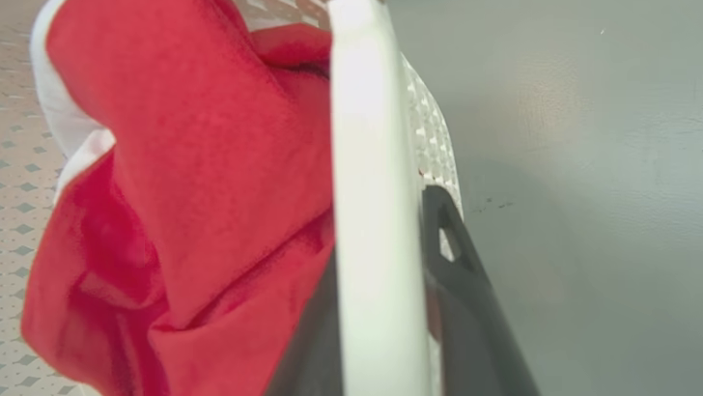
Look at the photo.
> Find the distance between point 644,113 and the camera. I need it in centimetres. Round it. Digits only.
29
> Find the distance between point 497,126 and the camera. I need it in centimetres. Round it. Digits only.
32
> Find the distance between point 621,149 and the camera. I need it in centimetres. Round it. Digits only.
30
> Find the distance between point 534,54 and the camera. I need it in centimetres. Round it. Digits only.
31
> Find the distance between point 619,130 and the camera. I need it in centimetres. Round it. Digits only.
30
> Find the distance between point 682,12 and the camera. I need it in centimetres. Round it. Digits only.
28
